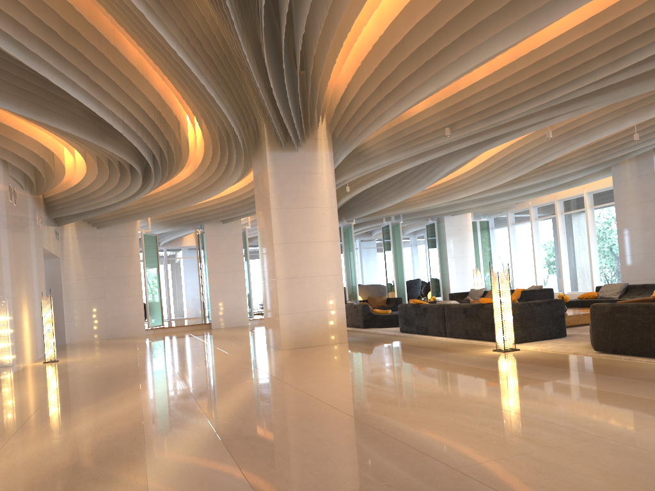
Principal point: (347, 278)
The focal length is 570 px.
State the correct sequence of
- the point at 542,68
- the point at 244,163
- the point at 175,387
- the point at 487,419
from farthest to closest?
1. the point at 244,163
2. the point at 542,68
3. the point at 175,387
4. the point at 487,419

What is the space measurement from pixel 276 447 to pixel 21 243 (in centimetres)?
979

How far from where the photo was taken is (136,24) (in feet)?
18.8

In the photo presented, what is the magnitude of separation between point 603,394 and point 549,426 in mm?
1062

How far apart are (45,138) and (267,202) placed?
4.07m

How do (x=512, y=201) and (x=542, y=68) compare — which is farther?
(x=512, y=201)

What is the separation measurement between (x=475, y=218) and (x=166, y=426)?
21511mm

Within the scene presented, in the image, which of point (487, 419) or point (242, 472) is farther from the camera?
point (487, 419)

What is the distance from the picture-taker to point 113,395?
20.8ft

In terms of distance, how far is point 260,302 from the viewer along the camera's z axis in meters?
27.3

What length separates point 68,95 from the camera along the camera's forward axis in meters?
7.72

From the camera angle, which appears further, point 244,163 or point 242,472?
point 244,163

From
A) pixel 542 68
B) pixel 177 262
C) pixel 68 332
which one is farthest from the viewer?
pixel 177 262

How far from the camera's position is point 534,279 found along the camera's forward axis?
70.6 ft

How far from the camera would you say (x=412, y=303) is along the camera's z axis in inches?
432

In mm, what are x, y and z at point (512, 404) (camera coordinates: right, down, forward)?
(1261, 965, 4339)

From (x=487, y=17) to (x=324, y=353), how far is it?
5.22m

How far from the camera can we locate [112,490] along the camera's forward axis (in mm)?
3049

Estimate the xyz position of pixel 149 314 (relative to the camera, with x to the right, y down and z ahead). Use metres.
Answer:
(-6.49, 1.19, 18.68)

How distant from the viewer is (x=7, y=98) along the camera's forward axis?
6.87 m

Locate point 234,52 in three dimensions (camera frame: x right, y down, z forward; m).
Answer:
(-1.36, -2.72, 6.85)

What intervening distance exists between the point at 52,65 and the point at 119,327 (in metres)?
13.4

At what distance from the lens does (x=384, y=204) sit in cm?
1842
